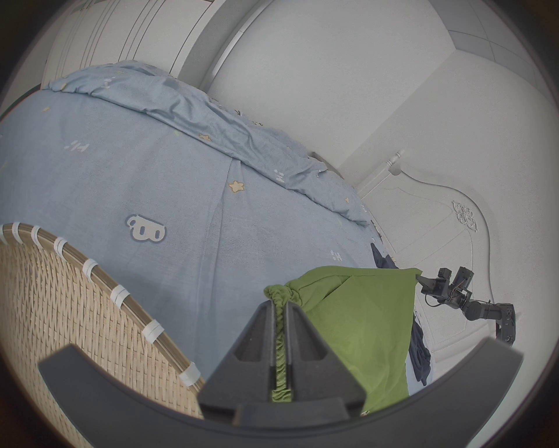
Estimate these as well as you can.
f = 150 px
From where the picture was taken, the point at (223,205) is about 9.7 in away.
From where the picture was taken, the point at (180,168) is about 9.1 in away.
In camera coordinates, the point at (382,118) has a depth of 47.7 in.
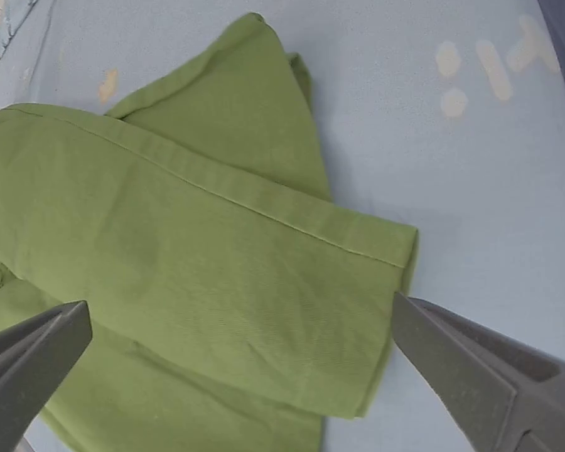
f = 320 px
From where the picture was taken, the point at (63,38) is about 14.7 in away.
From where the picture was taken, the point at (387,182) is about 5.1 in away.
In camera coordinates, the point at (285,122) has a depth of 5.4 in.
